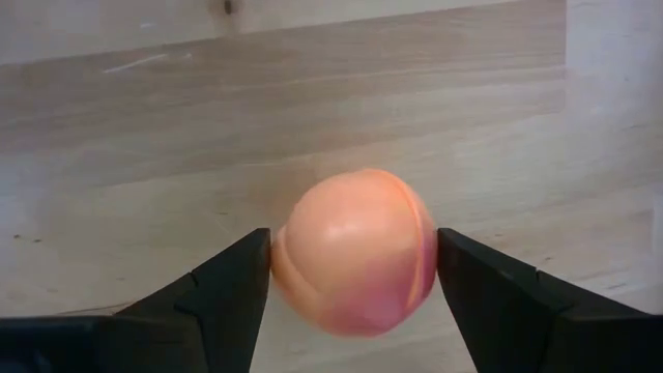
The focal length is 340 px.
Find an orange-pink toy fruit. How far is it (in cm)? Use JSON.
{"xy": [355, 248], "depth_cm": 9.4}
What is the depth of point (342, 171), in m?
0.127
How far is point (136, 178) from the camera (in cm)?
11.8
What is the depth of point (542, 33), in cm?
12.7
